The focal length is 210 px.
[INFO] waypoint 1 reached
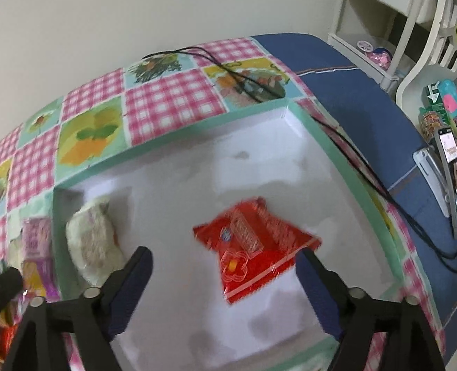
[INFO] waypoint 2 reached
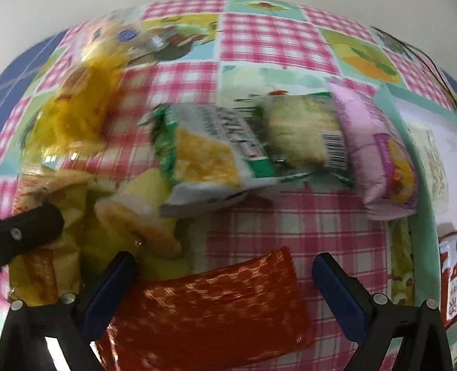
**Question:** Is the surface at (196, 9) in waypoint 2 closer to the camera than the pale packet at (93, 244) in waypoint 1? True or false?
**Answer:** False

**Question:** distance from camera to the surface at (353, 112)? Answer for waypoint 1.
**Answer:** About 26.1 cm

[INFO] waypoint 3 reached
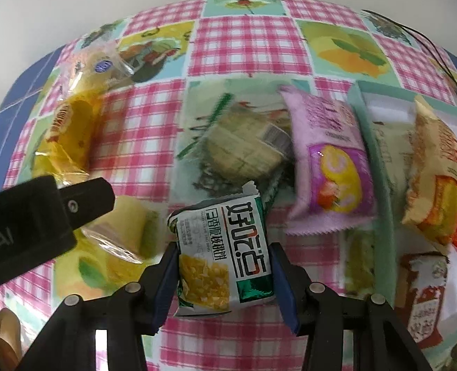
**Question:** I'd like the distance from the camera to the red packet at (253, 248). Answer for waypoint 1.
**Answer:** About 13.2 cm

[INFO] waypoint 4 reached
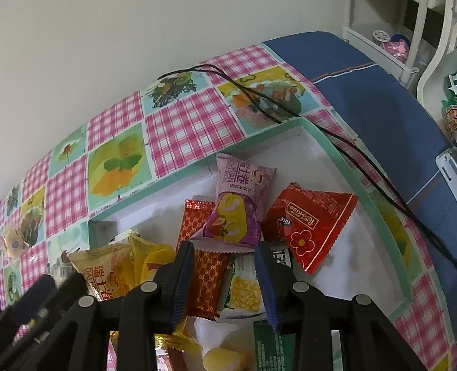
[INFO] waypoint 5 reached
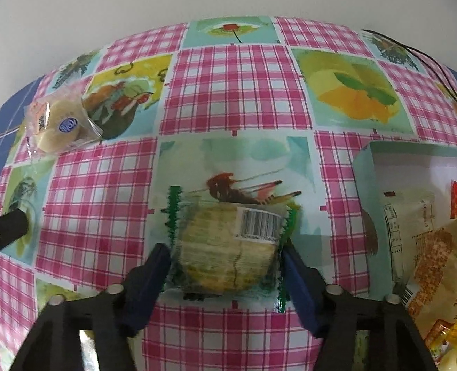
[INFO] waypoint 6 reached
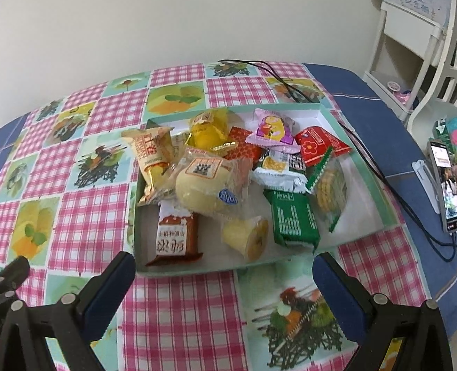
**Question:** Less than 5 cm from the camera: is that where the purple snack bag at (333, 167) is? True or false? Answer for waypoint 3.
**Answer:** False

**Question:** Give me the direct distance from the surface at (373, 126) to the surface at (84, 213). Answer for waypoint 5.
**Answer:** About 24.9 cm

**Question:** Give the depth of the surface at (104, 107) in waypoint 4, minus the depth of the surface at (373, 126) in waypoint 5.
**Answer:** 20.5 cm

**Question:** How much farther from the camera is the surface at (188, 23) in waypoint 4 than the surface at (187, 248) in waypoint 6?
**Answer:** 10.7 cm

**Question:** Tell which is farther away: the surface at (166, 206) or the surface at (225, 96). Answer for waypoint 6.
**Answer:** The surface at (225, 96)

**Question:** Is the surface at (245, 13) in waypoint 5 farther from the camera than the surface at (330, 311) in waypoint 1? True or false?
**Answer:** True

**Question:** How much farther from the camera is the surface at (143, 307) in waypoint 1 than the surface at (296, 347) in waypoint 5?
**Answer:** 5.5 cm

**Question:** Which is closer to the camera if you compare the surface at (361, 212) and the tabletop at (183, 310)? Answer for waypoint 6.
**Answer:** The tabletop at (183, 310)

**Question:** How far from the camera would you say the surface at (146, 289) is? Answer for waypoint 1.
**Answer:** About 15.9 cm

